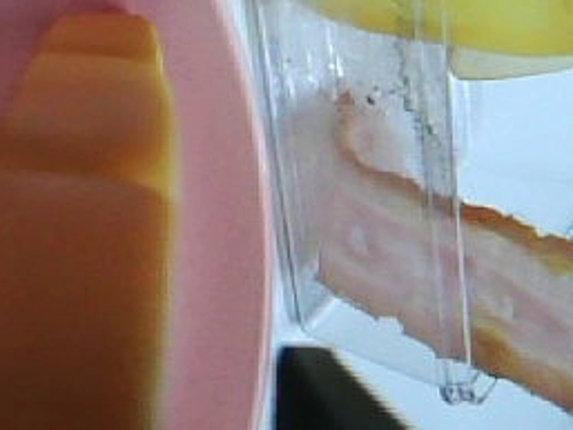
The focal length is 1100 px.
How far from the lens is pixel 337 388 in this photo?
0.110 meters

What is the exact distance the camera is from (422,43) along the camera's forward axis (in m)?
0.248

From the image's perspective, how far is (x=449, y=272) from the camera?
271mm

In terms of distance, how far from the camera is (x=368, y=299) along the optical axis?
0.296 meters

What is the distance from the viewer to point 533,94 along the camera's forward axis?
394 millimetres

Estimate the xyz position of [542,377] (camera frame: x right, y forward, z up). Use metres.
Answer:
(0.057, 0.267, -0.036)

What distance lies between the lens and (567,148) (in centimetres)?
39.0

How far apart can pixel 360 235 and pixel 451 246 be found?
2.8 cm

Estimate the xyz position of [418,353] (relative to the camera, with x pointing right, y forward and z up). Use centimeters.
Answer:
(3.2, 29.0, -3.5)

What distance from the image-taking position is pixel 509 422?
0.498 metres

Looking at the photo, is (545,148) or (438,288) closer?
(438,288)

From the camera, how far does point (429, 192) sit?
26.6cm

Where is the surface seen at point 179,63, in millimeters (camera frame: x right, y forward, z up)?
(-20, 208, 29)

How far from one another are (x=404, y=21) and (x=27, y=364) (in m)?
0.178

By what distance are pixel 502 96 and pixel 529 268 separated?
15.7 cm

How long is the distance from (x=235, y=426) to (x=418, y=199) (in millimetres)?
72

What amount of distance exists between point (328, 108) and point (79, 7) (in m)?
0.095

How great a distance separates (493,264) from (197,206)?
7.7 centimetres

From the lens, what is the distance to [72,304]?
3.44 inches
